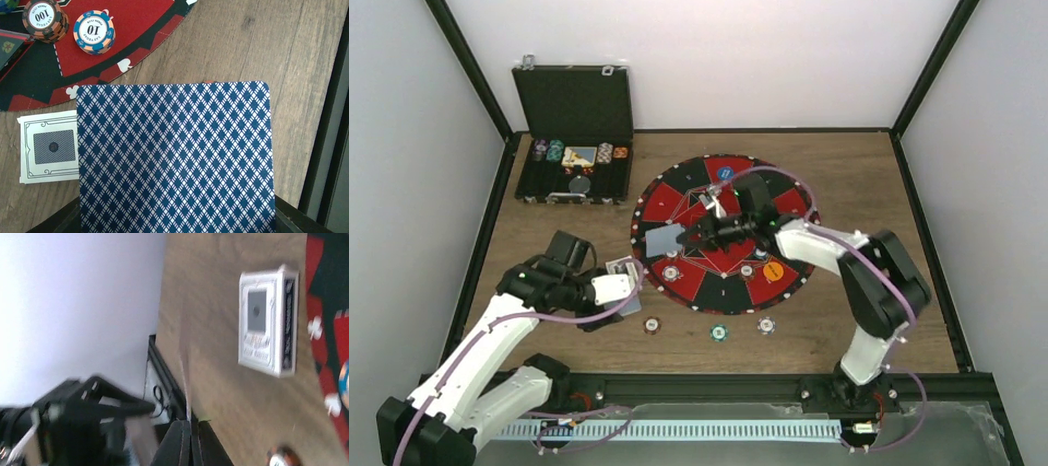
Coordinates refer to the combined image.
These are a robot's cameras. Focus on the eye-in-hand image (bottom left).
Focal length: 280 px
1. Measure longest side of the white card box at pixel [268, 323]. Measure in centimetres. No need to be exact.
9
2. At what distance from the camera does the white card box at pixel [268, 323] appear? Measure in centimetres. No need to be exact.
24
